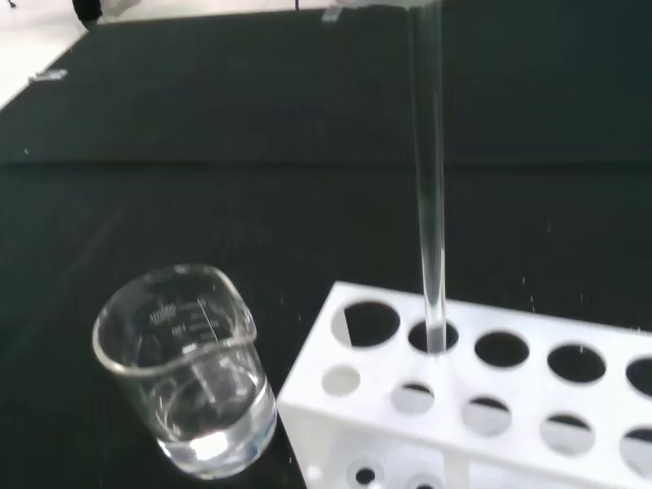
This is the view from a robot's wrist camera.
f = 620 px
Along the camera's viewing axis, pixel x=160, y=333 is 33.2 cm out.
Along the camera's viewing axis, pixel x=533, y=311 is 38.3 cm out.
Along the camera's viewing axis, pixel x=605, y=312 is 37.4 cm out.
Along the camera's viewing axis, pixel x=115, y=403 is 37.7 cm out.
